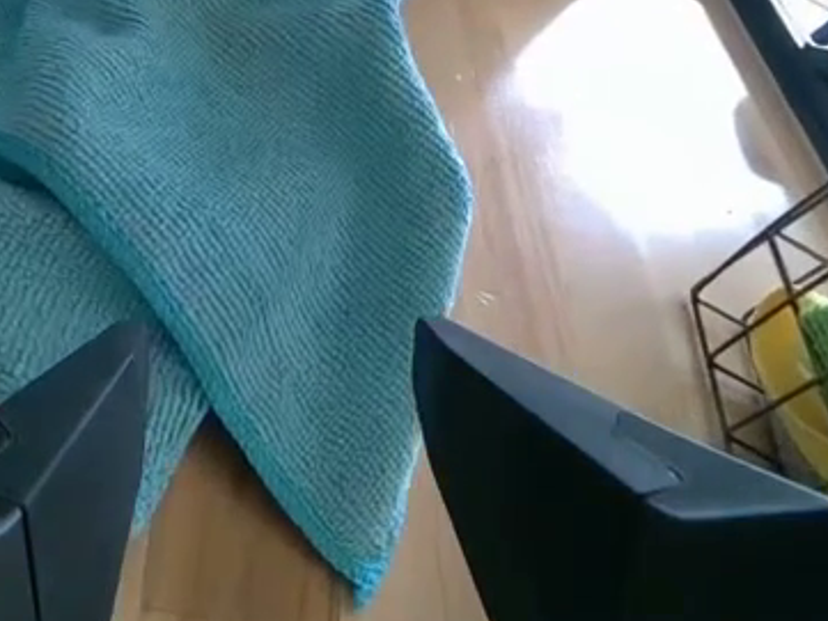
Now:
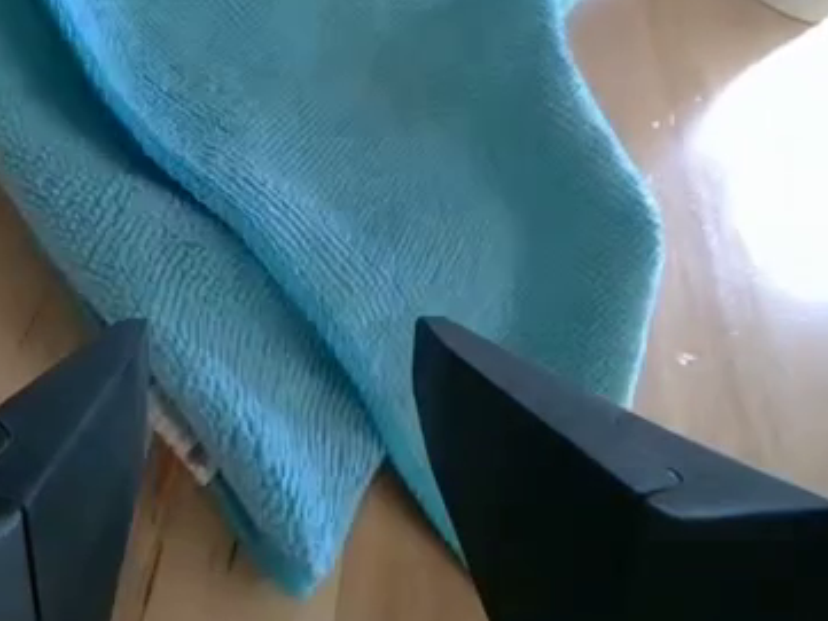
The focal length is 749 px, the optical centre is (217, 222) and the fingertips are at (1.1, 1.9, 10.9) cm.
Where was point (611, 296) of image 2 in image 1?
[430, 254]
